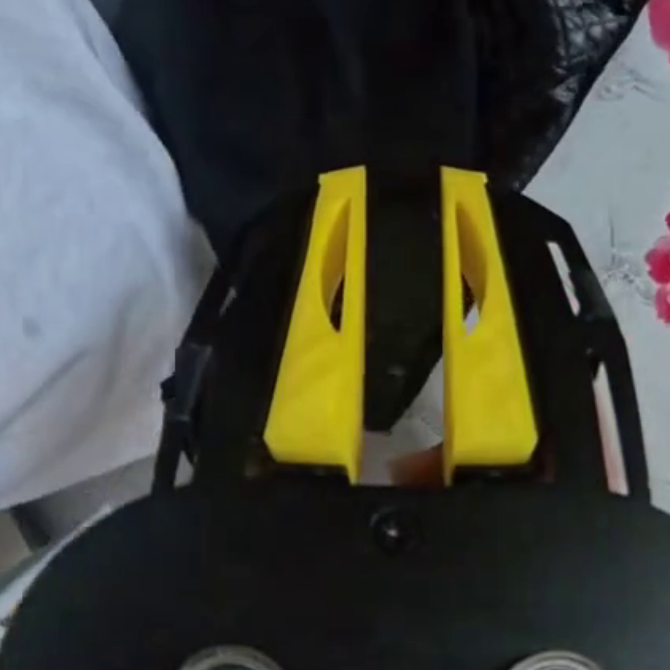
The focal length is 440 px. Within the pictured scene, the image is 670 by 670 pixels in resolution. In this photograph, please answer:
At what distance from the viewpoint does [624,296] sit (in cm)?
20.3

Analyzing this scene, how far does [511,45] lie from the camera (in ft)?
0.52

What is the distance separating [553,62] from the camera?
15.1 centimetres

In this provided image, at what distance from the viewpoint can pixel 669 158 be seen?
172 mm

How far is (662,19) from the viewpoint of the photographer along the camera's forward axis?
14.5cm

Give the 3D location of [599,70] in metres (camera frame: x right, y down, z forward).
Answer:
(0.121, -0.112, 0.153)

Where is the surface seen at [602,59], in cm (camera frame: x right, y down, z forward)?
(12.2, -11.6, 14.9)

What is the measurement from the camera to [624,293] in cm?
20.2

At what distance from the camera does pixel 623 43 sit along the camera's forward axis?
15.7cm

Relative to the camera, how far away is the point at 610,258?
0.20m

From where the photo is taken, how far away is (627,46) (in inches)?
6.19

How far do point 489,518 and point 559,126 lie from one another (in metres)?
0.18

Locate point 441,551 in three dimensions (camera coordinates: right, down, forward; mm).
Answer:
(12, 27, 52)
